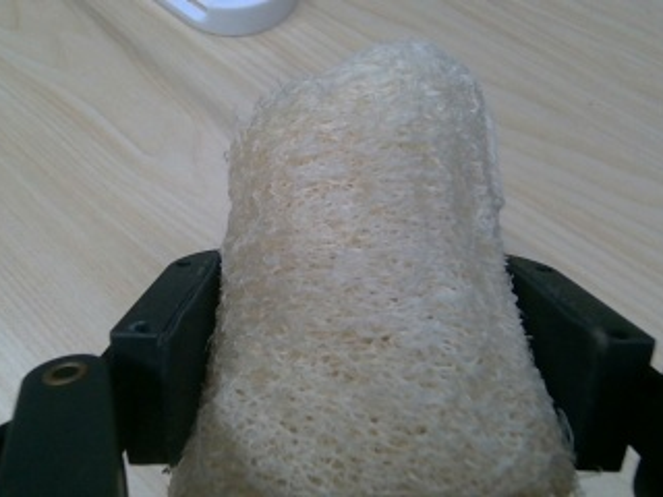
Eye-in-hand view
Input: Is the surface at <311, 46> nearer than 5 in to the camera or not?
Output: No
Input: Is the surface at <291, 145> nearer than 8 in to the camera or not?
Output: Yes
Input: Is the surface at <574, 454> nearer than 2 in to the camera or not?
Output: No
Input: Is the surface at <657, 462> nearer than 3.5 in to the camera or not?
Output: Yes
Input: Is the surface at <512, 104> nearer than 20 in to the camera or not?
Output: Yes
